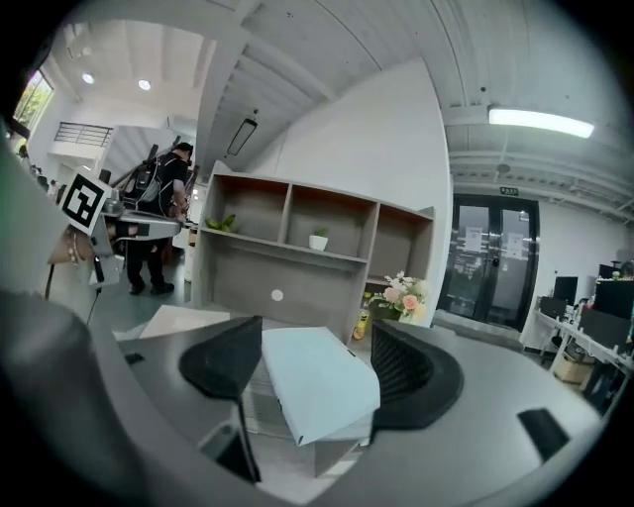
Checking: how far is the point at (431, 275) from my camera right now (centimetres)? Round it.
Looks like 56cm.
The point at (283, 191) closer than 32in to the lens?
yes
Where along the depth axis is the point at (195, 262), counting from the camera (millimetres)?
Approximately 465mm.
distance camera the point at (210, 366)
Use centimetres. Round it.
4cm from the camera.
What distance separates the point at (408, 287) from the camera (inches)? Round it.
It's roughly 17in from the lens.
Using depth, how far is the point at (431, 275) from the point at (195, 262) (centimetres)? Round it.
97cm or so.
